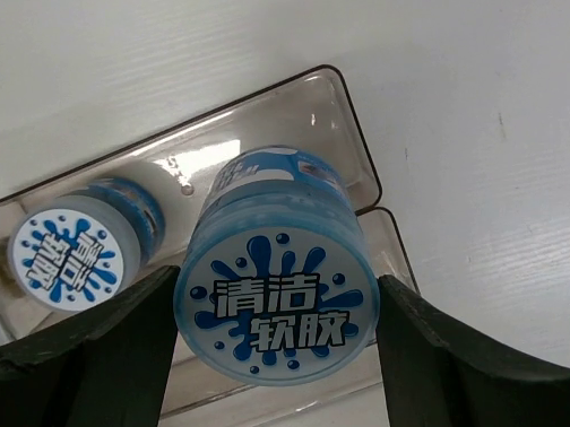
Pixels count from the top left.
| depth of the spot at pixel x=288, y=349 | 13.2 centimeters |
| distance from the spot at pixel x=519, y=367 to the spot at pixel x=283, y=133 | 23.4 centimeters |
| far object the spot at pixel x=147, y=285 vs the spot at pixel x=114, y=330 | The spot at pixel x=147, y=285 |
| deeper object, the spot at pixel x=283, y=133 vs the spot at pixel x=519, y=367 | The spot at pixel x=283, y=133 |
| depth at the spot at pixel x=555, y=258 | 30.8 centimeters |
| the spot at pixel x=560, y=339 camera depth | 32.6 centimeters |
